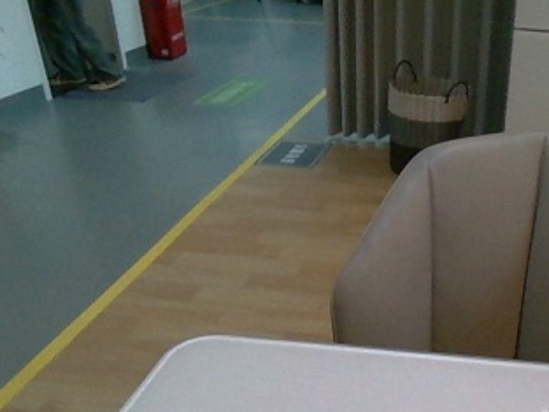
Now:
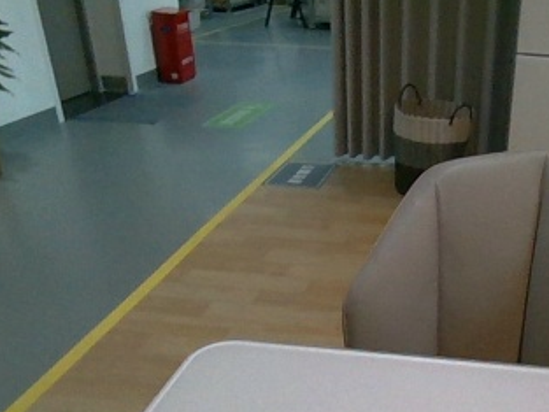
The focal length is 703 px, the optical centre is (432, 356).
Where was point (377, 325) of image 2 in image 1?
[368, 316]
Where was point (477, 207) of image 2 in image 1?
[473, 193]
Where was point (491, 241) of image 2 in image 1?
[488, 228]
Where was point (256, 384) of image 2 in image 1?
[239, 382]
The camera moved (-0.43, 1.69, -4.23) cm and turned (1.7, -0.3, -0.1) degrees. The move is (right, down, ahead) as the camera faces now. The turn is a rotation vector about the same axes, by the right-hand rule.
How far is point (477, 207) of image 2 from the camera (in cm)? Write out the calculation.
Match in image 1: (473, 193)
Lens distortion: small
With the camera's turn undone = (473, 193) rotated by (-1.7, 0.3, 0.1) degrees = (477, 215)
Parallax in y = 215 − 207 = 8 px, too small to triangulate
Depth ≈ 88.7 cm
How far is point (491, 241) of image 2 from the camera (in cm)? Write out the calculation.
Match in image 1: (488, 228)
Lens distortion: small
With the camera's turn undone = (488, 228) rotated by (-1.7, 0.3, 0.1) degrees = (492, 249)
Parallax in y = 249 − 241 = 8 px, too small to triangulate
Depth ≈ 90.7 cm
